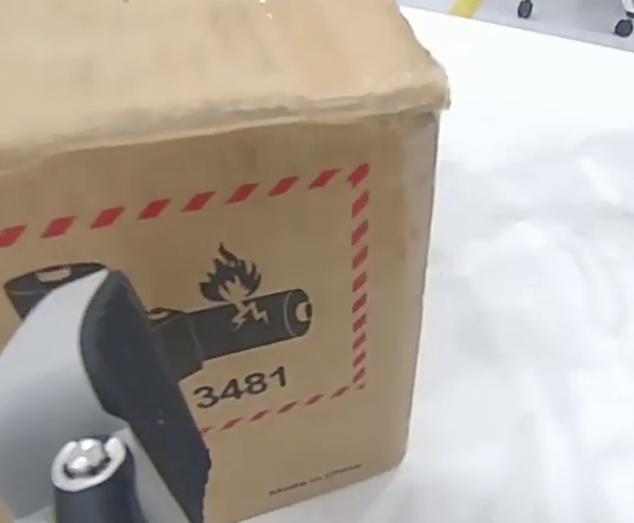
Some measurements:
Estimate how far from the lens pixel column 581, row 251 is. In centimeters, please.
That's 31.6 centimeters.
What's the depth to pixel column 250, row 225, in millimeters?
131 millimeters from the camera.
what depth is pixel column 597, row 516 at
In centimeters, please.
I'd say 20.9 centimeters.
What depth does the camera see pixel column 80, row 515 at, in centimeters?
Around 7.8 centimeters.
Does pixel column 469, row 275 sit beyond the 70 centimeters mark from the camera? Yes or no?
No
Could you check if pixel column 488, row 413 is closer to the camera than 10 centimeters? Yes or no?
No
